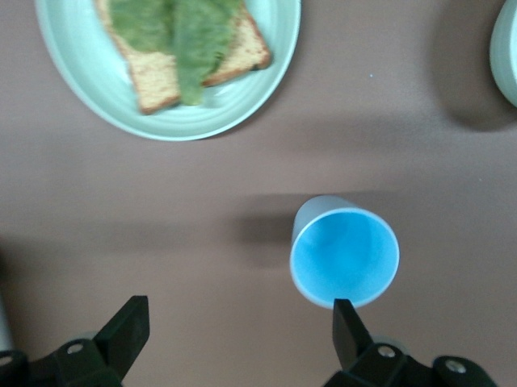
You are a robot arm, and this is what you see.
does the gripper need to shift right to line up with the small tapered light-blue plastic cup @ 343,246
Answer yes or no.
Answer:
yes
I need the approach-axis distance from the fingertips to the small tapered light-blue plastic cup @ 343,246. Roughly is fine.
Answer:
Approx. 5 inches.
